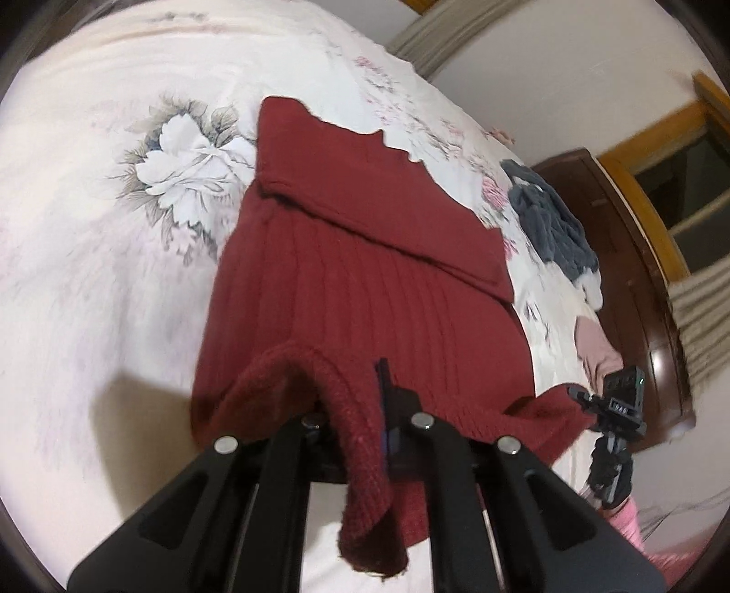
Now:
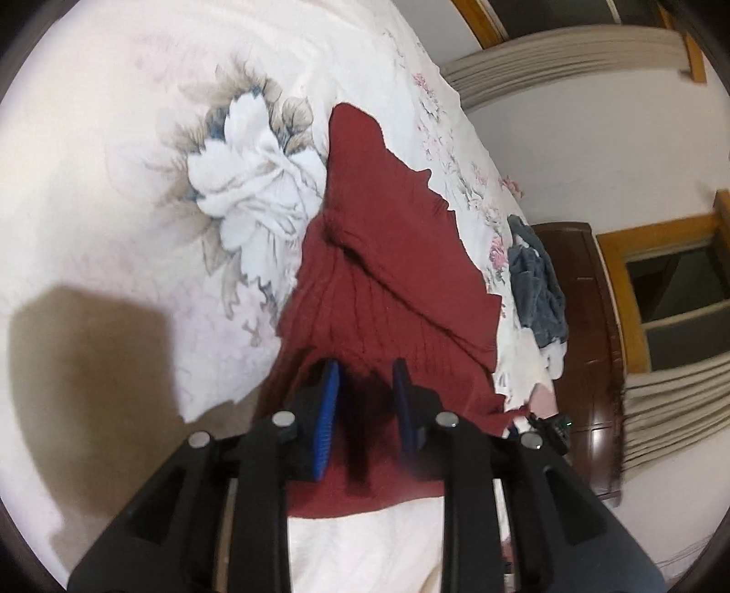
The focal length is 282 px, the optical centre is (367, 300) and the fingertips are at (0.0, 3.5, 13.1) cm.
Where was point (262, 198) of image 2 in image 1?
[195, 177]
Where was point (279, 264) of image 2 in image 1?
[210, 212]
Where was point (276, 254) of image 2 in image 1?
[205, 205]
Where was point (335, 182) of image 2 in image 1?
[262, 152]
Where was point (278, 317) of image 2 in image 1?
[220, 252]
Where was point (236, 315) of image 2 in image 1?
[171, 247]
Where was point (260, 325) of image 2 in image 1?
[192, 250]
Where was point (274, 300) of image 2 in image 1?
[208, 236]
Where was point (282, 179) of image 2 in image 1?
[211, 162]
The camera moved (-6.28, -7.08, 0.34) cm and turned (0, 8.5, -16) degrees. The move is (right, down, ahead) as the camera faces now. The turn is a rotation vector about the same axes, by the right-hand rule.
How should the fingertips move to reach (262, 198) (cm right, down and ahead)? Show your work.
In image 1: (195, 177)
Lens distortion: too large to triangulate
Depth ≈ 14.5 cm
Right of the camera ≈ -6.0 cm
Down from the camera ≈ -5.8 cm
Offset = (right, down, depth) − fingertips = (-6.0, -5.8, 14.5) − (0.0, 3.5, 13.1) = (-6.0, -9.3, 1.4) cm
Would closing now pinch that exact spot? no
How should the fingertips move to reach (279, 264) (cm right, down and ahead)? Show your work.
In image 1: (210, 212)
Lens distortion: too large to triangulate
Depth ≈ 14.2 cm
Right of the camera ≈ -4.6 cm
Down from the camera ≈ -1.9 cm
Offset = (right, down, depth) − fingertips = (-4.6, -1.9, 14.2) − (0.0, 3.5, 13.1) = (-4.6, -5.4, 1.1) cm
Would closing now pinch that exact spot? no
